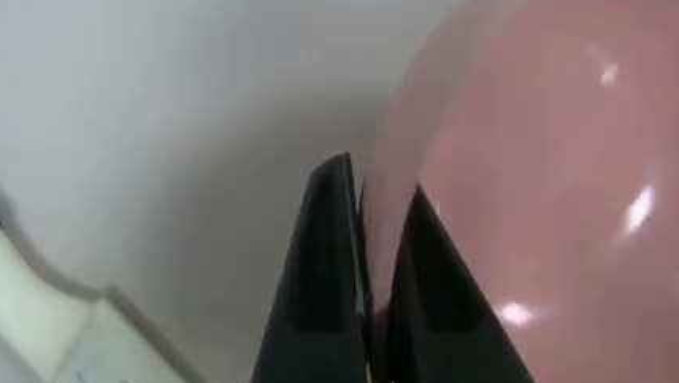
Q1. Need the farther of the surface at (335, 364) and the surface at (10, 210) from the camera. Tell me briefly.
A1. That's the surface at (10, 210).

Q2. Need the farther of the surface at (23, 30) and the surface at (522, 129) from the camera. Tell me briefly.
A2. That's the surface at (23, 30).

Q3. Need the farther of the surface at (69, 243) and the surface at (579, 148) from the camera. Tell me briefly.
A3. That's the surface at (69, 243).

Q4. What distance separates the surface at (603, 139) from the camera? Roughly is fine. Tell me briefly.
A4. About 0.14 meters.

Q5. Could you tell me how far apart the surface at (335, 364) and the surface at (522, 129) really are? Roughly is fine. Tell me briefly.
A5. Straight line: 0.09 meters.

Q6. Work out how far the surface at (579, 148) is from the surface at (23, 30). Roughly is fine. Tell me briefly.
A6. Close to 0.18 meters.

